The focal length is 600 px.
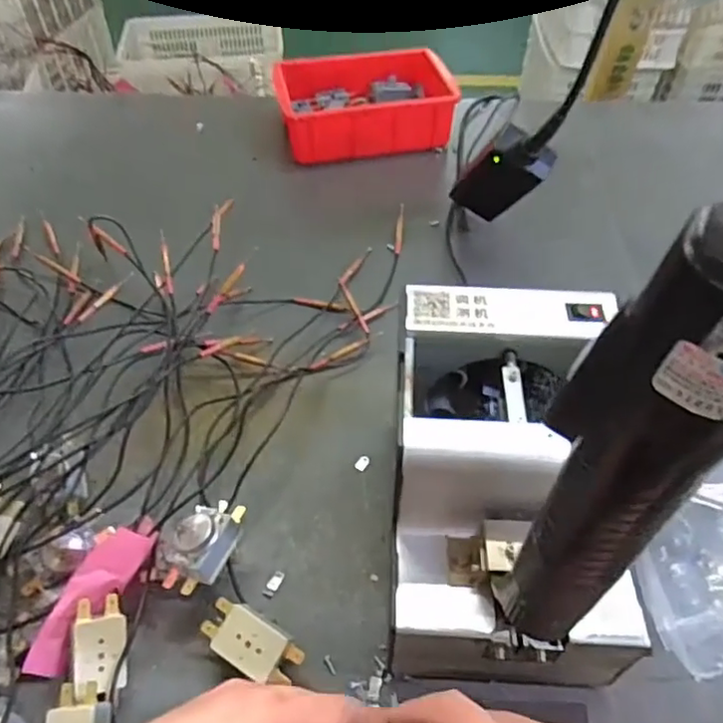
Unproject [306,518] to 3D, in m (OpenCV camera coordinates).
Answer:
(-0.039, 0.109, 0.422)

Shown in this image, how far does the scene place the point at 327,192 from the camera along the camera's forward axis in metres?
0.697

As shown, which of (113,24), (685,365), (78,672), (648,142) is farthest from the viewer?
(113,24)

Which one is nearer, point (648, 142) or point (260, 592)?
point (260, 592)

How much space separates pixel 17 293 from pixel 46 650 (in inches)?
14.44

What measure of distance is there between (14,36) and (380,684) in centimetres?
210.8

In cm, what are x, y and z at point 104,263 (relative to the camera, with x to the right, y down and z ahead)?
(-25.0, -9.5, 58.8)

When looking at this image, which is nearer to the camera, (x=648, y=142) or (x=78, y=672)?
(x=78, y=672)

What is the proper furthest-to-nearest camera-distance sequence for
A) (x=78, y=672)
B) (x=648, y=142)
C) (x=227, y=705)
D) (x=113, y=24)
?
(x=113, y=24)
(x=648, y=142)
(x=78, y=672)
(x=227, y=705)

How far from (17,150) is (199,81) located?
816 mm

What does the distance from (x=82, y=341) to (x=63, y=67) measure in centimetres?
188.1

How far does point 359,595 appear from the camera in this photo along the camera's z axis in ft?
1.271

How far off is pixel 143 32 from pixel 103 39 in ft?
0.618

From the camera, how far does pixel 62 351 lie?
515 mm

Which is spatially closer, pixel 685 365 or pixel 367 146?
pixel 685 365

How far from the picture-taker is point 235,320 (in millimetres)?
538

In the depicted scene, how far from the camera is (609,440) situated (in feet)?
0.569

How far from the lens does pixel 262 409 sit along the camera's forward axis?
0.471 meters

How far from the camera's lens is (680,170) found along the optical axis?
0.774m

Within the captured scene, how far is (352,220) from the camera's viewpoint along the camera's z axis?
0.673m

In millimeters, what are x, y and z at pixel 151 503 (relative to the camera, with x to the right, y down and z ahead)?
(-144, 97, 415)

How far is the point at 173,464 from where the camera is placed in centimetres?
44.0

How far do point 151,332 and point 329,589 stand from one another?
237 millimetres
